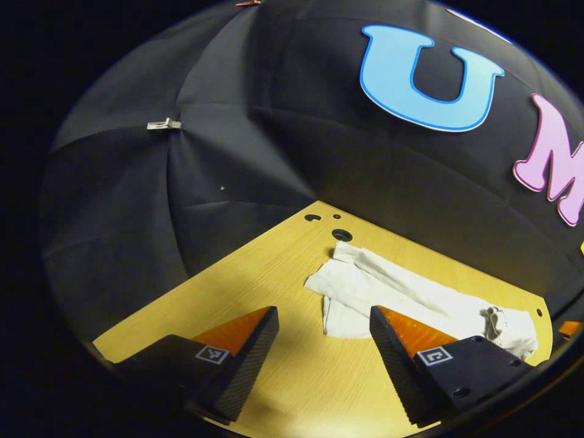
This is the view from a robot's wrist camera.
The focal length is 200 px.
Q: Which is nearer to us in this shot, the trousers at (363, 285) or point (361, 324)?
A: Measured from the camera, the closer of the trousers at (363, 285) and point (361, 324) is point (361, 324).
Q: Which is nearer to us in this shot, point (385, 141) or point (229, 225)?
A: Measured from the camera, the closer of point (385, 141) and point (229, 225) is point (385, 141).
Q: Which is nearer to us in this shot, point (217, 161) or point (335, 288)?
A: Measured from the camera, the closer of point (217, 161) and point (335, 288) is point (335, 288).
Q: Which is nearer to us in this shot, point (435, 218) or point (449, 311)?
A: Measured from the camera, the closer of point (435, 218) and point (449, 311) is point (449, 311).
Q: I need the actual distance from the trousers at (363, 285) to point (229, 225), not the on-screen one. Give it in cm. No need to be exact.
A: Point (229, 225) lies at a distance from the trousers at (363, 285) of about 50 cm.
Q: Distance from point (361, 324) to point (217, 161) in cm? No need to be exact.
A: The actual distance between point (217, 161) and point (361, 324) is close to 58 cm.
